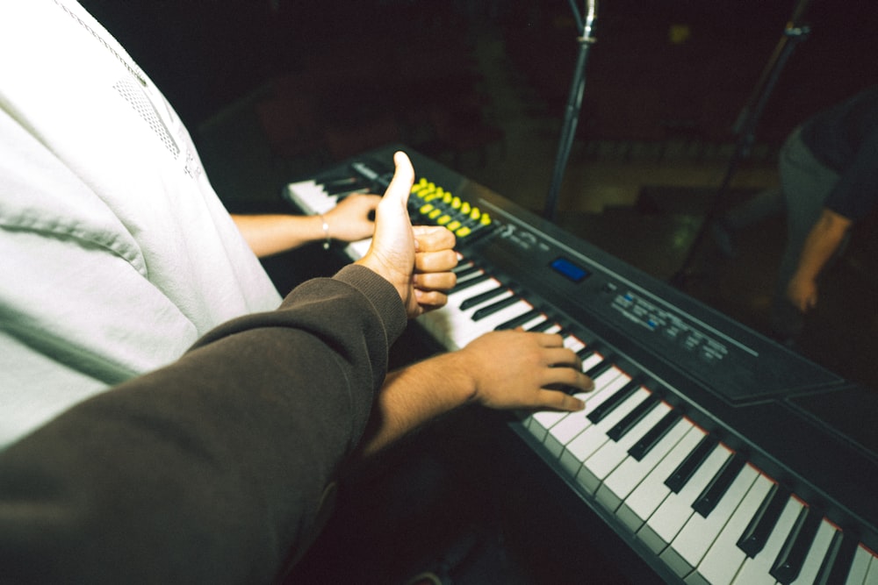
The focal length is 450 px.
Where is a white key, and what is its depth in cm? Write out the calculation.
Position in the image: (707, 526)
Edges: (671, 569), (755, 469)
Size in the image = √((755 - 671)² + (569 - 469)²) = 131 px
Physical size ≈ 12.8 cm
Distance from the camera = focal length × physical size / size in the image = 450 × 12.8 / 131 = 44.0 cm
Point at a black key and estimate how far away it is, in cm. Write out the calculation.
Position in the image: (763, 521)
Edges: (744, 552), (782, 488)
Size in the image = √((782 - 744)² + (552 - 488)²) = 74 px
Physical size ≈ 7.3 cm
Distance from the camera = focal length × physical size / size in the image = 450 × 7.3 / 74 = 44.4 cm
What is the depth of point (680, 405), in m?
0.524
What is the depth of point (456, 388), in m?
0.532
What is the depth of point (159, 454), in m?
0.256
